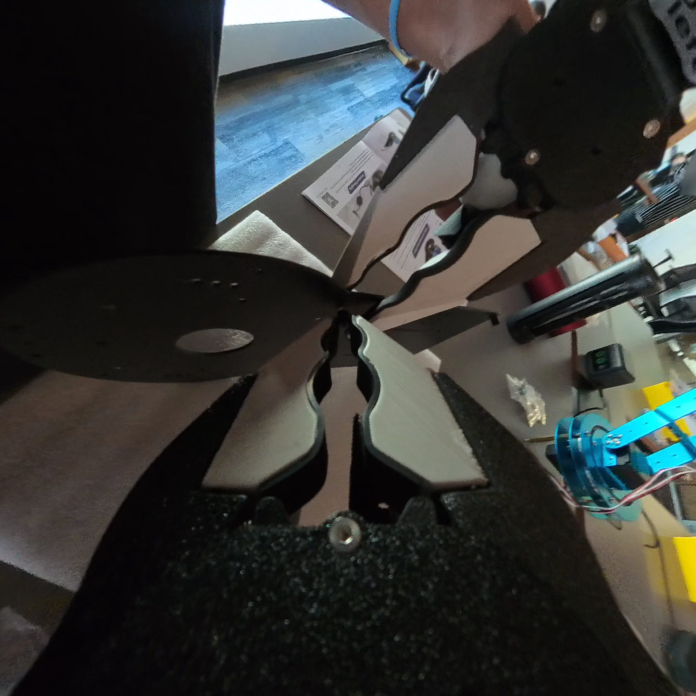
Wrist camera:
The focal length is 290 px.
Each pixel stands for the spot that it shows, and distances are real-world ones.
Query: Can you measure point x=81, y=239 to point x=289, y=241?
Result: 18.6 cm
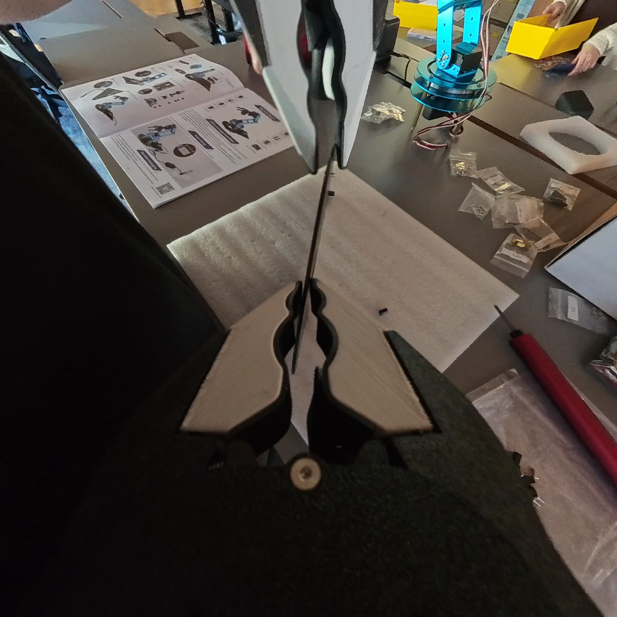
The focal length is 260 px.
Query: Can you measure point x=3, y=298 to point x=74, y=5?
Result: 332.4 cm
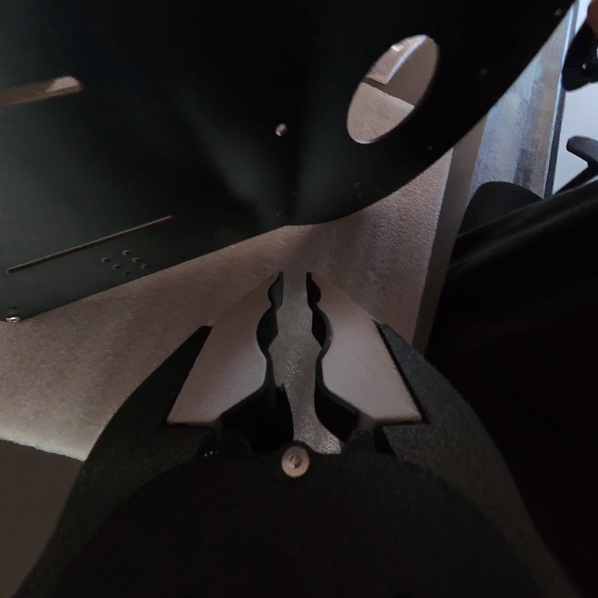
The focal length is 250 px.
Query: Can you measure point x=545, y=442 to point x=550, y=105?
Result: 306.5 cm
